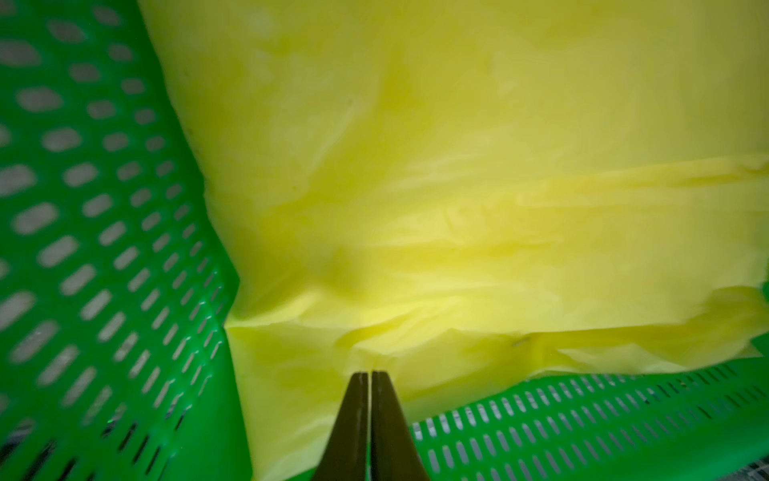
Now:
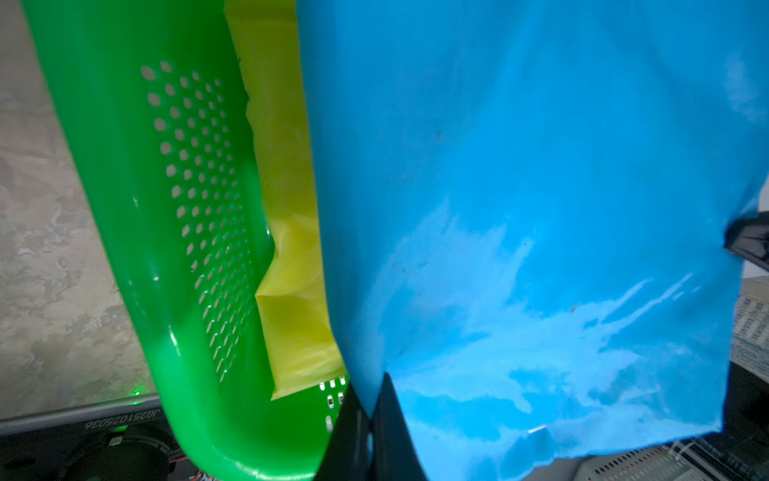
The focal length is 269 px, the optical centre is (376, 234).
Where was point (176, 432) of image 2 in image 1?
moved
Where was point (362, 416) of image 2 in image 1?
on the gripper
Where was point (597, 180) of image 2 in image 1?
out of view
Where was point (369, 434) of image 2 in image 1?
on the gripper
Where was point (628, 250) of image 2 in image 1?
out of view
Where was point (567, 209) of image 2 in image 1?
out of view
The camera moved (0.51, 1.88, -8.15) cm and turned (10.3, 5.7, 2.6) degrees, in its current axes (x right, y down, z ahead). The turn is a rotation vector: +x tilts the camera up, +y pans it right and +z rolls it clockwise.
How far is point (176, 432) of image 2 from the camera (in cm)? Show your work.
Same point in image 1: it moved, so can't triangulate
Estimated depth ≈ 11.0 cm
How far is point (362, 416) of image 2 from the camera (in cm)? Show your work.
Same point in image 1: it moves with the camera, so can't triangulate
Estimated depth ≈ 7.2 cm
